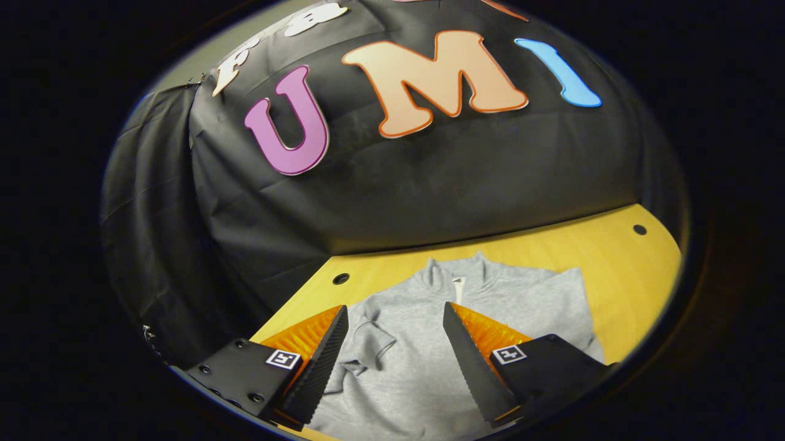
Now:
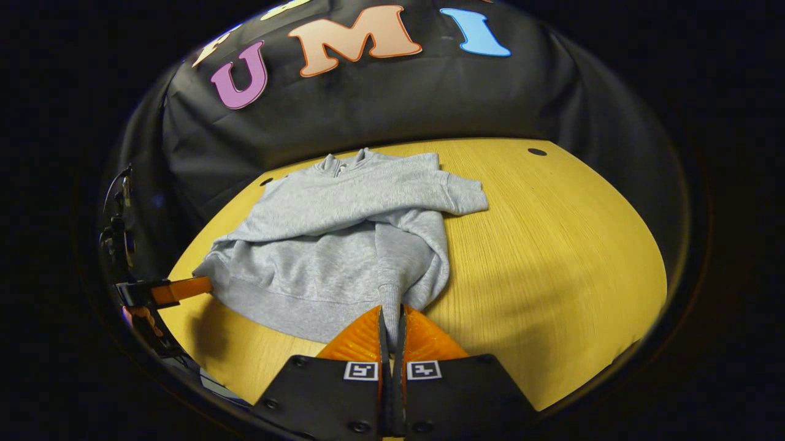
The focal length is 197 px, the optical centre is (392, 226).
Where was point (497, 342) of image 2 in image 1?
out of view
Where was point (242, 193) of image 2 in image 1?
[311, 284]
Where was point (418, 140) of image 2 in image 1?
[532, 228]
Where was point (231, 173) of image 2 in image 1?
[291, 255]
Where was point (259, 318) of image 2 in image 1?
out of view
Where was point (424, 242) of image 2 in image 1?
out of view
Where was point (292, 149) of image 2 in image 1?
[372, 237]
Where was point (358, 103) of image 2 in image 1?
[465, 182]
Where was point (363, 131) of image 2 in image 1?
[466, 221]
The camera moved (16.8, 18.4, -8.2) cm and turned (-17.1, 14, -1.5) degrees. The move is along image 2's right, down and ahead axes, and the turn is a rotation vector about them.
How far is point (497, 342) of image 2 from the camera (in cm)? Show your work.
Same point in image 1: out of view, so can't triangulate
Estimated depth ≈ 12.4 cm
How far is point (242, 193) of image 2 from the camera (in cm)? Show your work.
Same point in image 1: (311, 284)
Lens distortion: too large to triangulate
Estimated depth ≈ 56.6 cm
